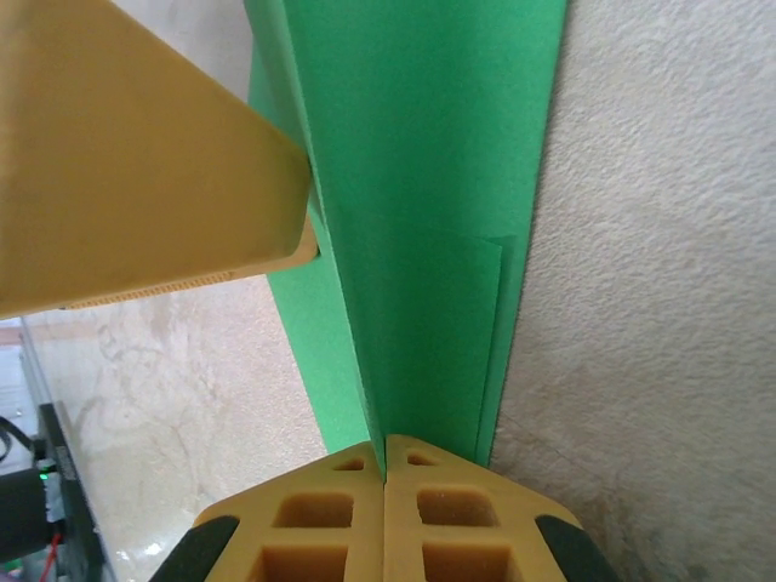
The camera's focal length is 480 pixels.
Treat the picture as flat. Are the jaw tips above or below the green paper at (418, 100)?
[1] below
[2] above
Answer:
[1] below
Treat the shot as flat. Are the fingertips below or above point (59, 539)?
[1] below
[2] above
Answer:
[2] above
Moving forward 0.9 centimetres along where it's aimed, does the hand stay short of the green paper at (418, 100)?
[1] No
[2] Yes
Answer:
[2] Yes
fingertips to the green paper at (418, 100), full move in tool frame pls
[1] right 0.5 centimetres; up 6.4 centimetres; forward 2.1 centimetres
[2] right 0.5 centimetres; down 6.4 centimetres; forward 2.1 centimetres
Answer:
[1] right 0.5 centimetres; up 6.4 centimetres; forward 2.1 centimetres
